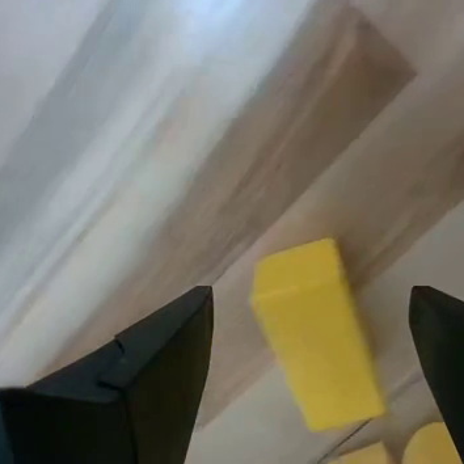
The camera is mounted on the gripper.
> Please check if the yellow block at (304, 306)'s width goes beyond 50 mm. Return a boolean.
False
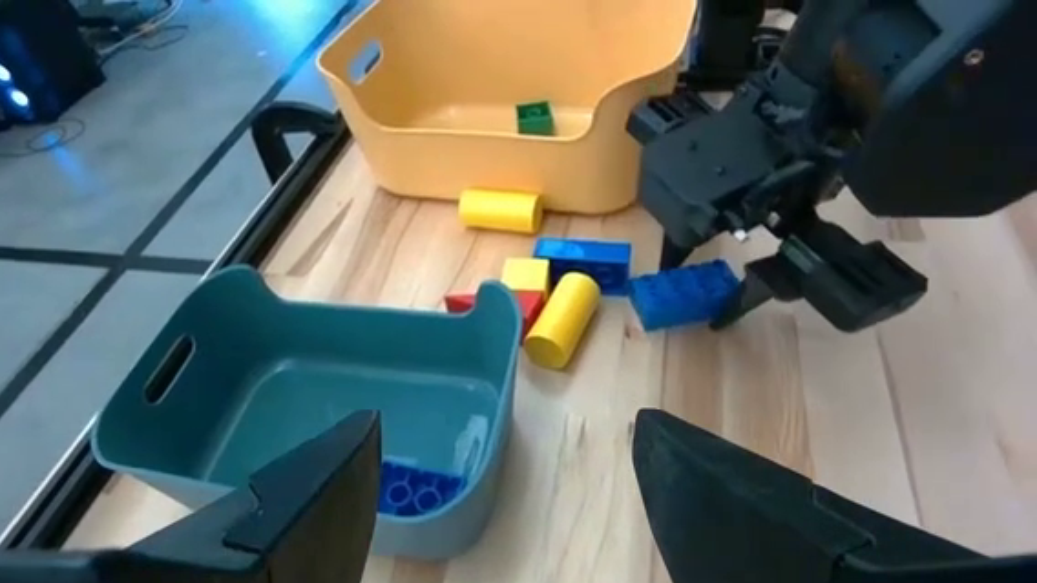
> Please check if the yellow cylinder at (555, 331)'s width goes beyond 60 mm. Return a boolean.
False
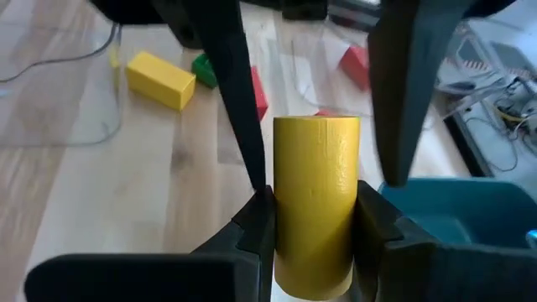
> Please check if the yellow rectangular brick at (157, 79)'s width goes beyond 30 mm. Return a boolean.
True
